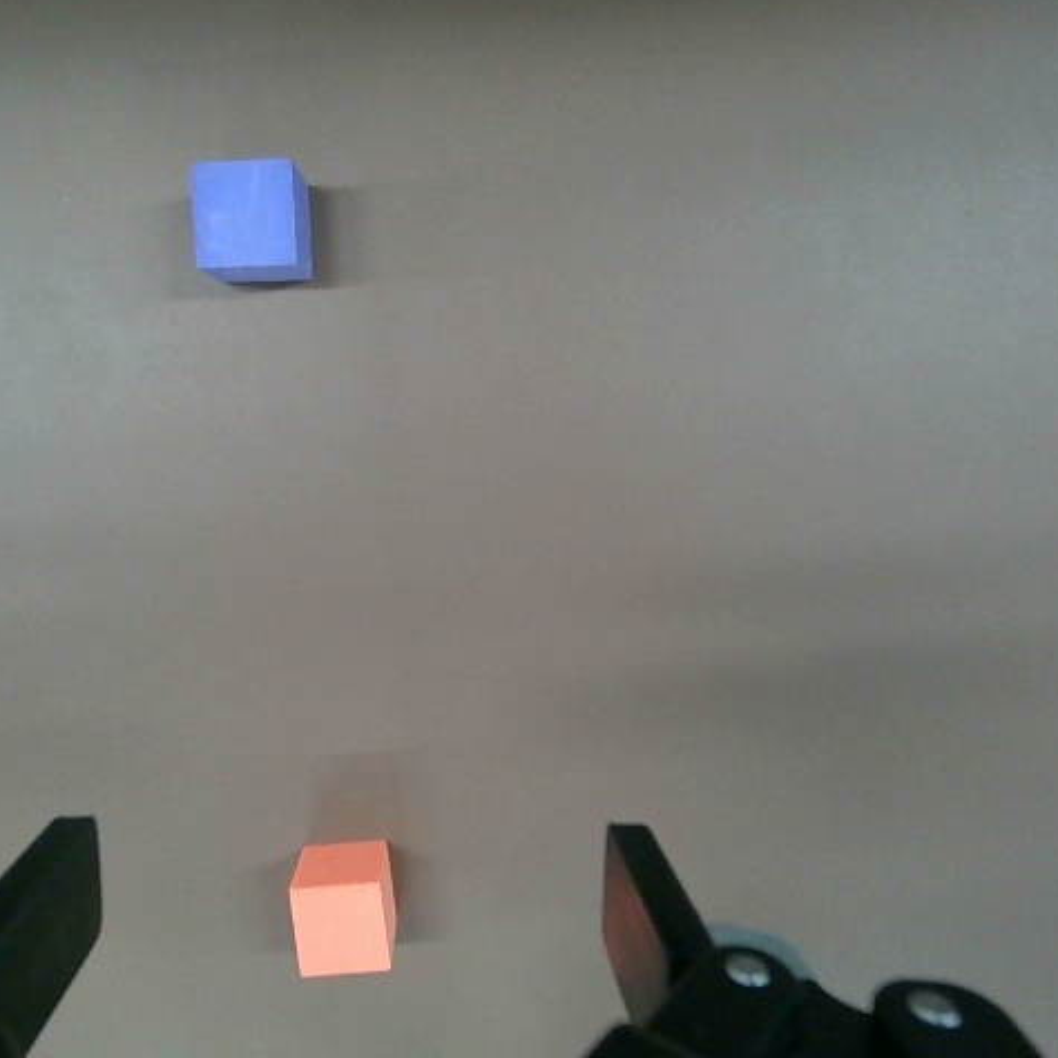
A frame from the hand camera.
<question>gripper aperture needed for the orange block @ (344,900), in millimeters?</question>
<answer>66 millimeters</answer>
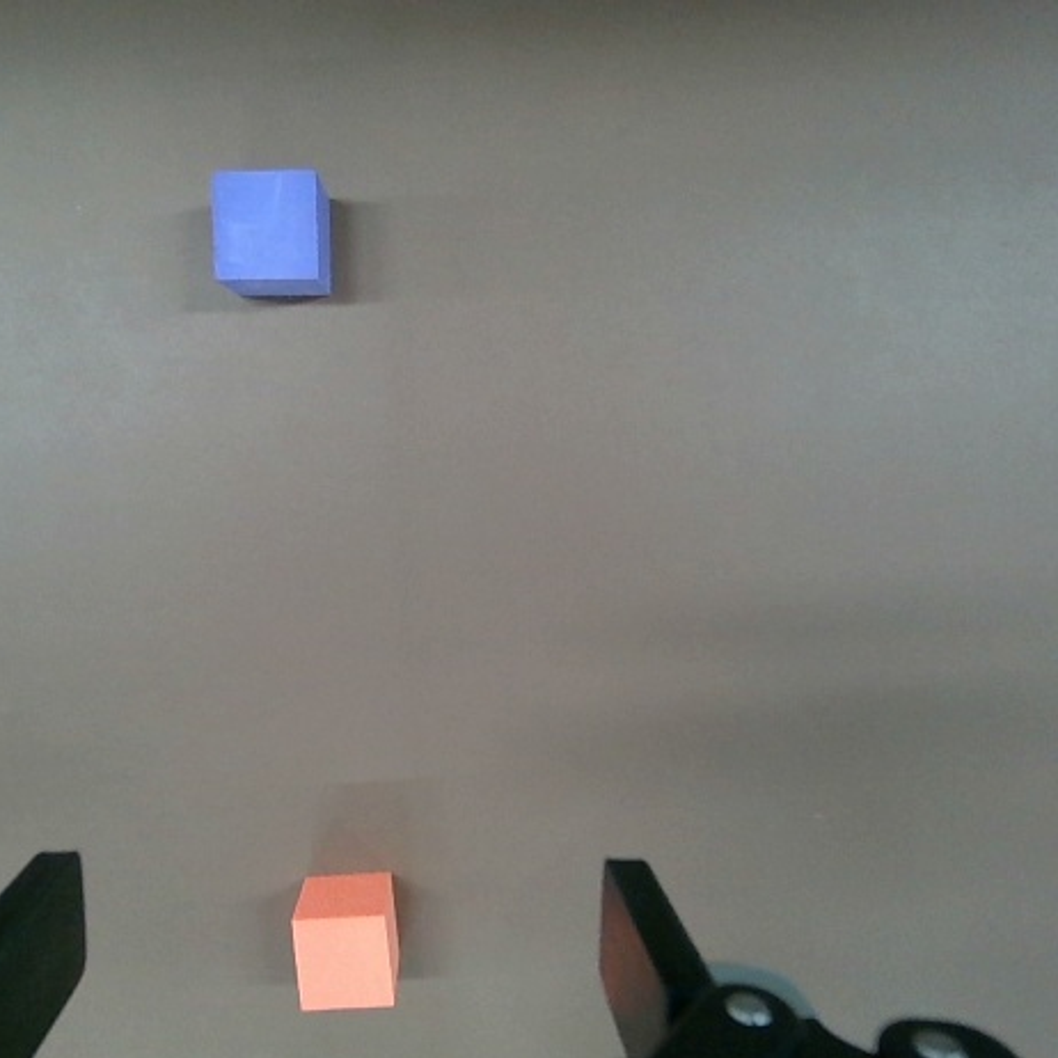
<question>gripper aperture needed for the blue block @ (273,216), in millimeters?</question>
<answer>65 millimeters</answer>
